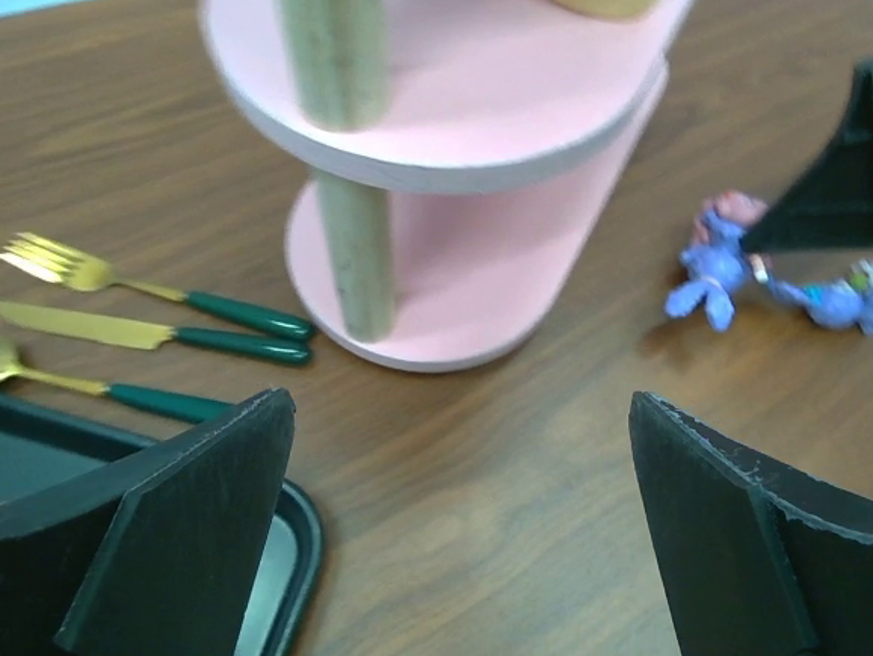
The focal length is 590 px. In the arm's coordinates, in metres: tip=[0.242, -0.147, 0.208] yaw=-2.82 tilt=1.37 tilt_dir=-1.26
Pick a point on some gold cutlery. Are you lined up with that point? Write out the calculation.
Gold cutlery: pixel (52, 262)
Going straight down, the gripper lands at: (444, 535)
Gap right in the picture ≈ -0.253 m
Gap up in the picture ≈ 0.155 m
Picture right, in the arm's axes = (cos(yaw), sin(yaw)) = (cos(-2.82), sin(-2.82)) = (-0.949, -0.316)
Picture up, in the arm's axes = (-sin(yaw), cos(yaw)) = (0.316, -0.949)
Move = gap right × picture right + gap up × picture up = -0.253 × (-0.949, -0.316) + 0.155 × (0.316, -0.949) = (0.289, -0.067) m
Goal = tip + move = (0.242, -0.147) + (0.289, -0.067) = (0.531, -0.214) m
Length of the move = √(0.289² + (-0.067)²) = 0.297 m
Lined up (within 0.02 m)? 0.297 ≥ 0.02, so no
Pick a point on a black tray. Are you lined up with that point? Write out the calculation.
Black tray: pixel (49, 448)
Going straight down, the gripper lands at: (444, 535)
Gap right in the picture ≈ -0.216 m
Gap up in the picture ≈ 0.039 m
Picture right, in the arm's axes = (cos(yaw), sin(yaw)) = (cos(-2.82), sin(-2.82)) = (-0.949, -0.316)
Picture up, in the arm's axes = (-sin(yaw), cos(yaw)) = (0.316, -0.949)
Move = gap right × picture right + gap up × picture up = -0.216 × (-0.949, -0.316) + 0.039 × (0.316, -0.949) = (0.217, 0.031) m
Goal = tip + move = (0.242, -0.147) + (0.217, 0.031) = (0.459, -0.116) m
Length of the move = √(0.217² + 0.031²) = 0.219 m
Lined up (within 0.02 m)? 0.219 ≥ 0.02, so no
